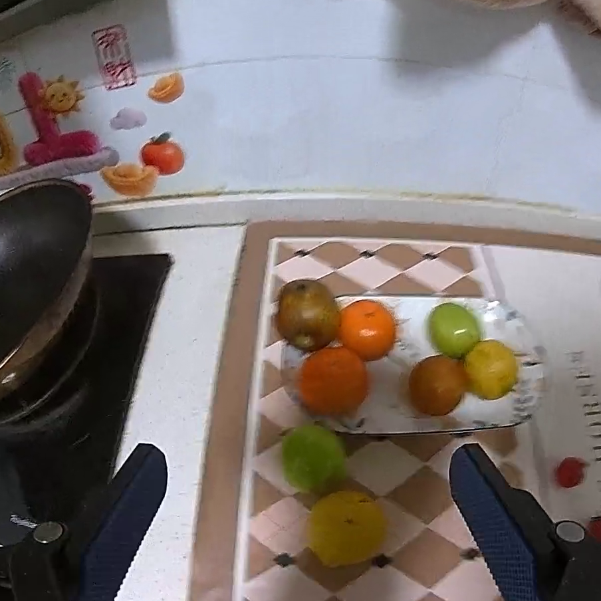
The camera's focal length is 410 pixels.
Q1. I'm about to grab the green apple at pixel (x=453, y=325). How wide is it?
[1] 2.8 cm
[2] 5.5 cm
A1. [2] 5.5 cm

